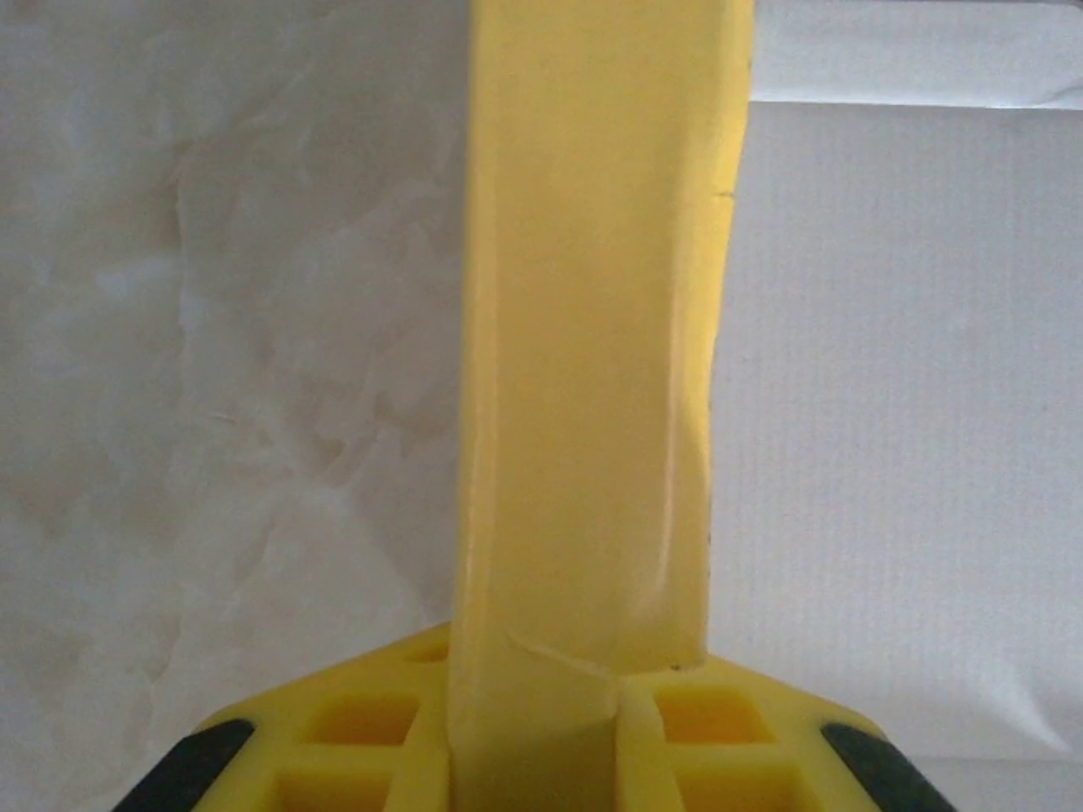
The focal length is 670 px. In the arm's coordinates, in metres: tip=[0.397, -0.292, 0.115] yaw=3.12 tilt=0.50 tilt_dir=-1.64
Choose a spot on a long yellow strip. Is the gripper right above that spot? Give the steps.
Long yellow strip: at (606, 102)
Going straight down, the gripper lands at: (536, 654)
Error right in the picture ≈ 0.006 m
Error up in the picture ≈ 0.061 m
Picture right, in the arm's axes = (cos(yaw), sin(yaw)) = (cos(3.12), sin(3.12)) = (-1.000, 0.022)
Picture up, in the arm's axes = (-sin(yaw), cos(yaw)) = (-0.022, -1.000)
Move = error right · picture right + error up · picture up = 0.006 · (-1.000, 0.022) + 0.061 · (-0.022, -1.000) = (-0.007, -0.061) m
New position = tip + move = (0.397, -0.292) + (-0.007, -0.061) = (0.390, -0.353) m
Length of the move = √((-0.007)² + (-0.061)²) = 0.061 m
Lined up (within 0.02 m)? 0.061 ≥ 0.02, so no
